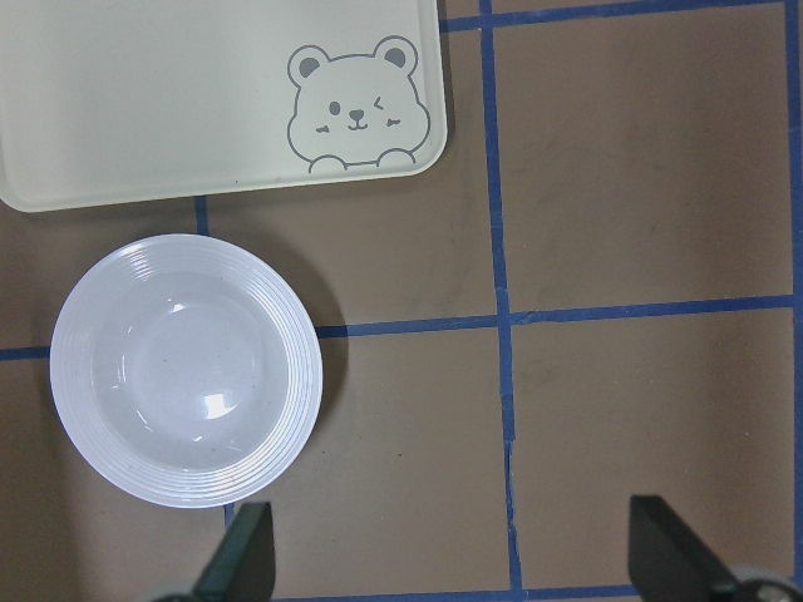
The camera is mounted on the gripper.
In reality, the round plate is 9 in wide.
